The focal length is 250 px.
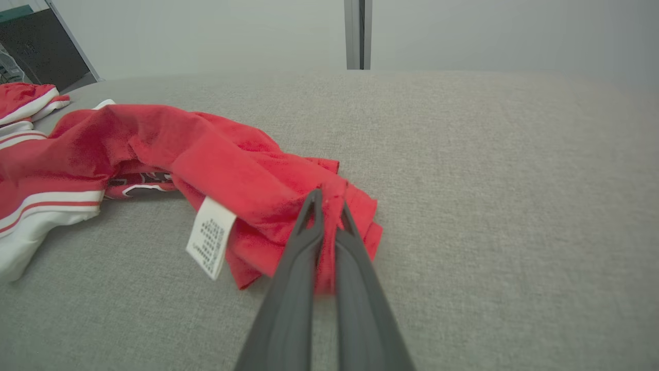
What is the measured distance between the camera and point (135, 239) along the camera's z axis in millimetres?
190

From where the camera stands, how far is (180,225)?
0.193 meters

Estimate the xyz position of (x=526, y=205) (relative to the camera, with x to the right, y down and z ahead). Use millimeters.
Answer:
(143, 16, 176)

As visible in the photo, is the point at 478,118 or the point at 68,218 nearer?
the point at 68,218

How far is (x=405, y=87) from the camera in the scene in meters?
0.327

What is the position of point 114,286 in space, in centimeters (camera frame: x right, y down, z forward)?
(-14.8, 7.2, 16.8)

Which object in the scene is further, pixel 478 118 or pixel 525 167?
pixel 478 118

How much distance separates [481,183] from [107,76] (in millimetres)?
1262

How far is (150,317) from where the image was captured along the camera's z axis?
6.05 inches

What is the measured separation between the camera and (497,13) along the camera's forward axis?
0.532 meters

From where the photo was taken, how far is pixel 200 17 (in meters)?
0.686

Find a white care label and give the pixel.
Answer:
(209,242)

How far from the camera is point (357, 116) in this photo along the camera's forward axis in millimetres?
274

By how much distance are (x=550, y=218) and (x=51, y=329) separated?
0.348 metres

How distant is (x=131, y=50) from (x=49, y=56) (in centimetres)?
143.6

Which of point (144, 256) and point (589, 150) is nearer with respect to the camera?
point (144, 256)

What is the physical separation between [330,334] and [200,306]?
0.271ft

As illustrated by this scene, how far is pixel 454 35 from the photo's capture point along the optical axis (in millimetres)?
583
